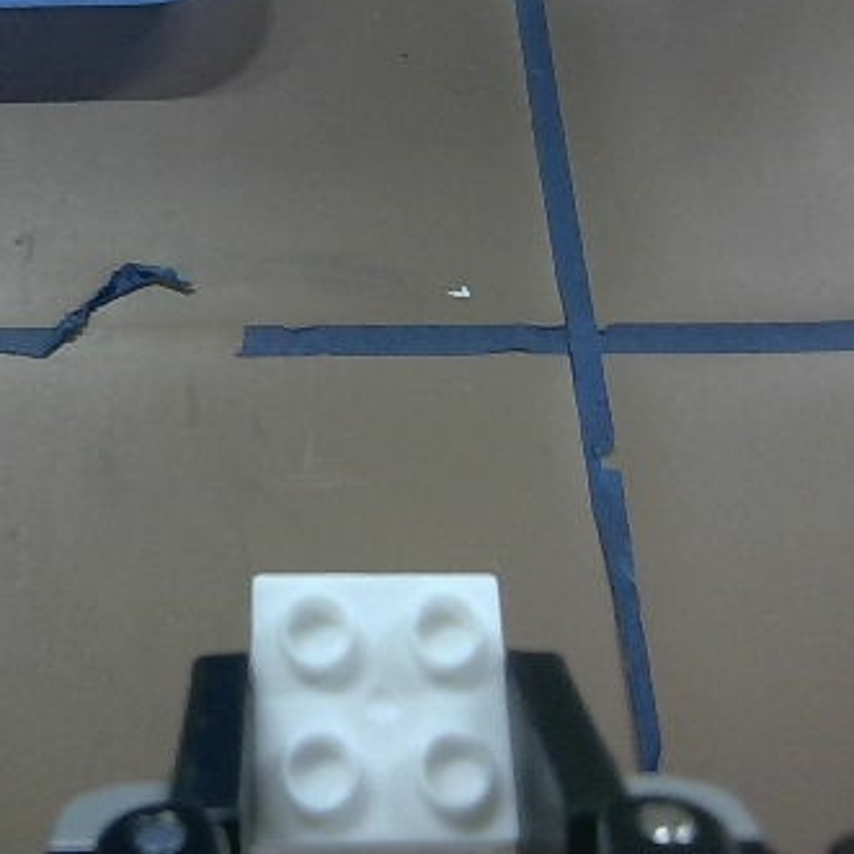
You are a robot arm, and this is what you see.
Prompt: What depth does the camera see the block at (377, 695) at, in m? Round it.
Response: 0.15

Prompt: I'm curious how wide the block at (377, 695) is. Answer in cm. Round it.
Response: 3

